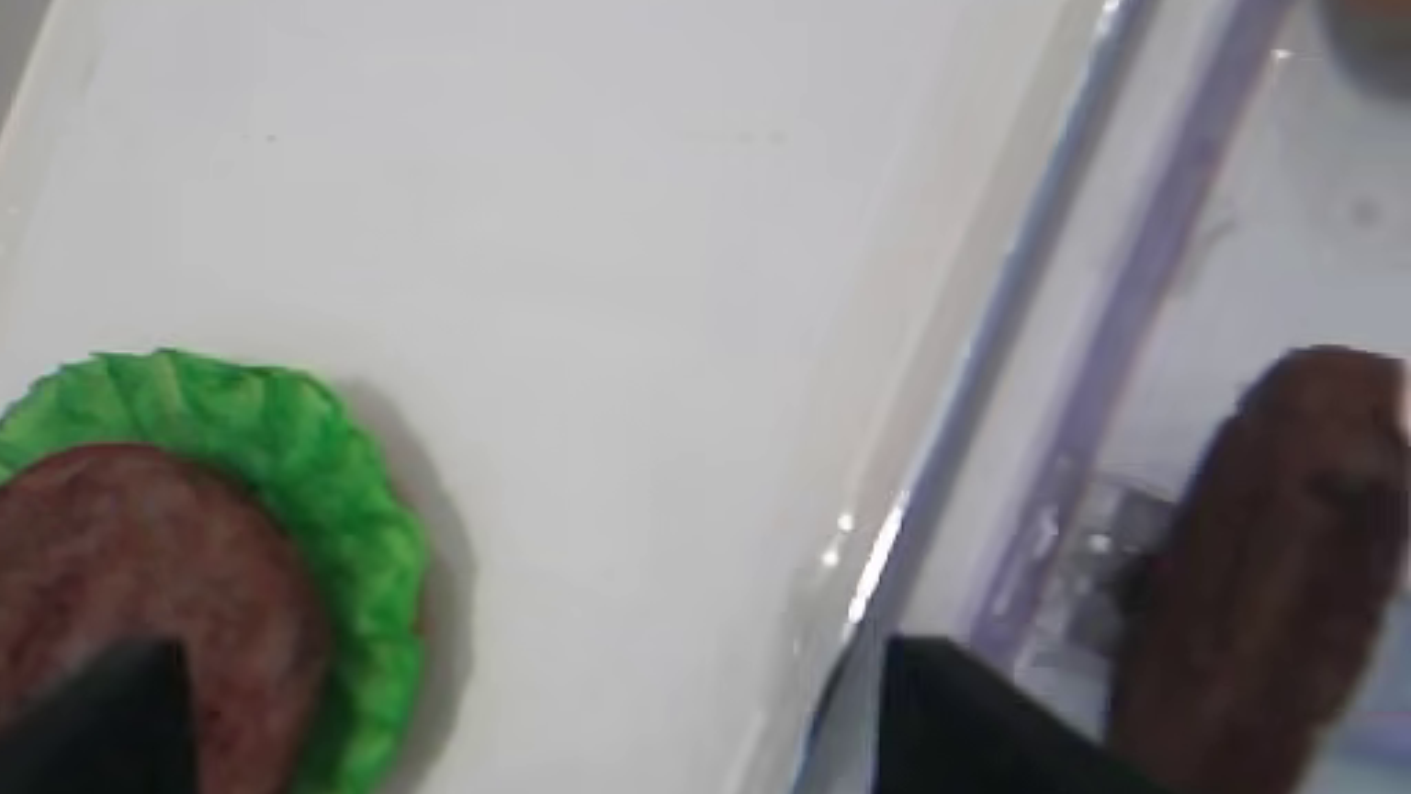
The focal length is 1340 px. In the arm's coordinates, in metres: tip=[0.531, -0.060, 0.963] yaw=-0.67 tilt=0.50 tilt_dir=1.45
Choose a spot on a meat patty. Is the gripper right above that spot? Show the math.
Meat patty: at (108, 544)
Going straight down, the gripper lands at: (747, 597)
Gap right in the picture ≈ -0.125 m
Gap up in the picture ≈ 0.011 m
Picture right, in the arm's axes = (cos(yaw), sin(yaw)) = (cos(-0.67), sin(-0.67)) = (0.784, -0.621)
Picture up, in the arm's axes = (-sin(yaw), cos(yaw)) = (0.621, 0.784)
Move = gap right * picture right + gap up * picture up = -0.125 * (0.784, -0.621) + 0.011 * (0.621, 0.784) = (-0.091, 0.086) m
Goal = tip + move = (0.531, -0.060) + (-0.091, 0.086) = (0.440, 0.026) m
Distance to move = sqrt((-0.091)^2 + 0.086^2) = 0.125 m
Lined up (within 0.02 m)? 0.125 >= 0.02, so no
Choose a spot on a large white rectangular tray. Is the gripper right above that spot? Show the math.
Large white rectangular tray: at (618, 147)
Going straight down, the gripper lands at: (747, 597)
Gap right in the picture ≈ -0.030 m
Gap up in the picture ≈ 0.100 m
Picture right, in the arm's axes = (cos(yaw), sin(yaw)) = (cos(-0.67), sin(-0.67)) = (0.784, -0.621)
Picture up, in the arm's axes = (-sin(yaw), cos(yaw)) = (0.621, 0.784)
Move = gap right * picture right + gap up * picture up = -0.030 * (0.784, -0.621) + 0.100 * (0.621, 0.784) = (0.039, 0.097) m
Goal = tip + move = (0.531, -0.060) + (0.039, 0.097) = (0.570, 0.037) m
Distance to move = sqrt(0.039^2 + 0.097^2) = 0.105 m
Lined up (within 0.02 m)? 0.105 >= 0.02, so no
